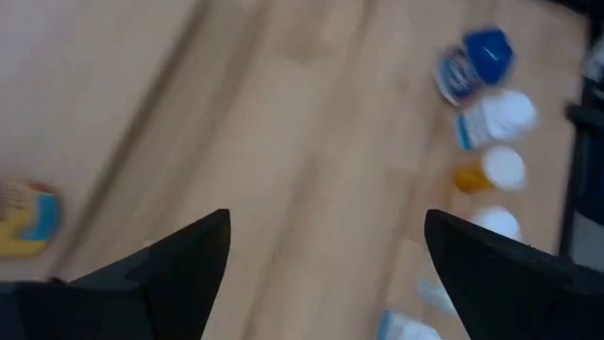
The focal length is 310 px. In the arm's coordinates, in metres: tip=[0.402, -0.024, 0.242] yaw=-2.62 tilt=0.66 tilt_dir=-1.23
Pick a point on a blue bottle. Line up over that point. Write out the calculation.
Blue bottle: at (475, 62)
Where the gripper would land: (283, 253)
Error right in the image ≈ 0.210 m
Error up in the image ≈ 0.208 m
Image right, in the arm's axes = (cos(yaw), sin(yaw)) = (cos(-2.62), sin(-2.62)) = (-0.867, -0.498)
Image up, in the arm's axes = (-sin(yaw), cos(yaw)) = (0.498, -0.867)
Move = error right * image right + error up * image up = 0.210 * (-0.867, -0.498) + 0.208 * (0.498, -0.867) = (-0.078, -0.285) m
Goal = tip + move = (0.402, -0.024) + (-0.078, -0.285) = (0.324, -0.309) m
Length of the move = sqrt((-0.078)^2 + (-0.285)^2) = 0.295 m
Already lined up (within 0.02 m)? 0.295 >= 0.02, so no
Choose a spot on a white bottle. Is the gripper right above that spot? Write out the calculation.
White bottle: at (497, 119)
Where the gripper would land: (283, 253)
Error right in the image ≈ 0.229 m
Error up in the image ≈ 0.141 m
Image right, in the arm's axes = (cos(yaw), sin(yaw)) = (cos(-2.62), sin(-2.62)) = (-0.867, -0.498)
Image up, in the arm's axes = (-sin(yaw), cos(yaw)) = (0.498, -0.867)
Move = error right * image right + error up * image up = 0.229 * (-0.867, -0.498) + 0.141 * (0.498, -0.867) = (-0.128, -0.236) m
Goal = tip + move = (0.402, -0.024) + (-0.128, -0.236) = (0.274, -0.260) m
Length of the move = sqrt((-0.128)^2 + (-0.236)^2) = 0.268 m
Lined up (within 0.02 m)? 0.268 >= 0.02, so no
